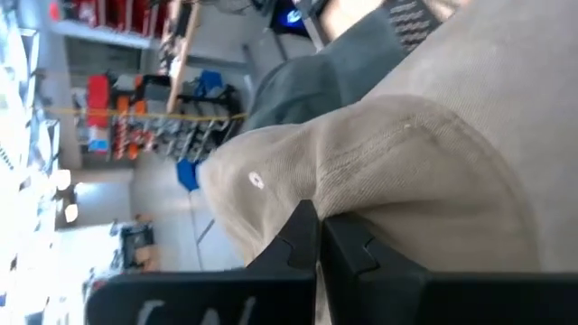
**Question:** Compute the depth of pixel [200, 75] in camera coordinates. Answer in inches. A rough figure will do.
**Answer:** Approx. 131 in

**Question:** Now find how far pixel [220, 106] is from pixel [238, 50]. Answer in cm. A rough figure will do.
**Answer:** Approx. 63 cm

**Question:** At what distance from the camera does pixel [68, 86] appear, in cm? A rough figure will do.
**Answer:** Approx. 461 cm

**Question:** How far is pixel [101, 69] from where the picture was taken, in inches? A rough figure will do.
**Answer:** Approx. 187 in

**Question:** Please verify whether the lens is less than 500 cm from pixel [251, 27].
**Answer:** Yes

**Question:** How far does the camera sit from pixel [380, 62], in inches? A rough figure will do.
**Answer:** Approx. 12 in

